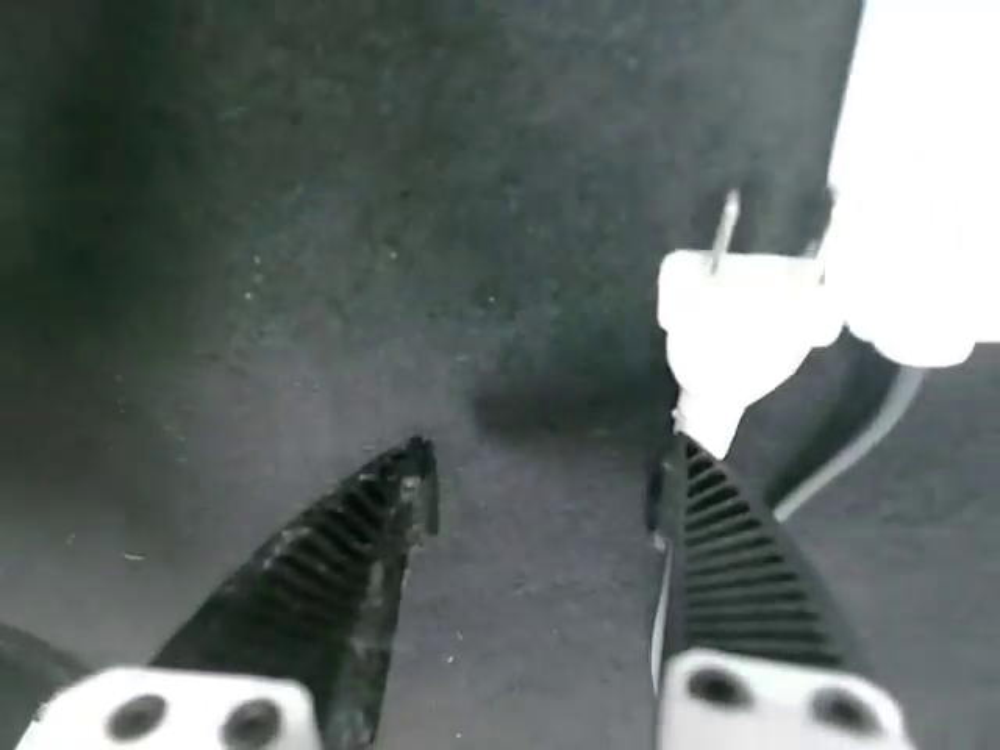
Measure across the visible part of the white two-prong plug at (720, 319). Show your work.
Physical span ≈ 2.7 cm
Endpoints: (661, 263), (785, 381)
Apparent span = √((785 - 661)² + (381 - 263)²) = 171 px
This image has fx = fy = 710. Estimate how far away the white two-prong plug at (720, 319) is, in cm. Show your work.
Depth = focal length × physical span / apparent span = 710 × 2.7 / 171 = 11.2 cm
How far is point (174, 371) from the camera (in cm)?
13.8
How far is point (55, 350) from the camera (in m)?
0.138
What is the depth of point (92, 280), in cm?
12.5
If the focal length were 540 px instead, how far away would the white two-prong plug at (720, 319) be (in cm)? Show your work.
Depth = focal length × physical span / apparent span = 540 × 2.7 / 171 = 8.5 cm
